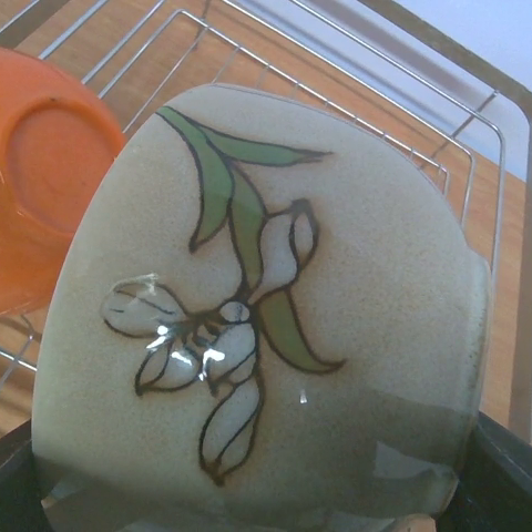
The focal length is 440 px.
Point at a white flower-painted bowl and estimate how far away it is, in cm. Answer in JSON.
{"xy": [266, 331], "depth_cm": 6.5}
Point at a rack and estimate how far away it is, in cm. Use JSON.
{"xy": [456, 169], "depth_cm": 44.1}
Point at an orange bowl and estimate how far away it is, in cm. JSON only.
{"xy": [12, 144], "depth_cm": 14.7}
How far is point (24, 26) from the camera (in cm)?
33.4
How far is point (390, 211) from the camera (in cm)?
7.3
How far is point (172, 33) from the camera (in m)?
0.386
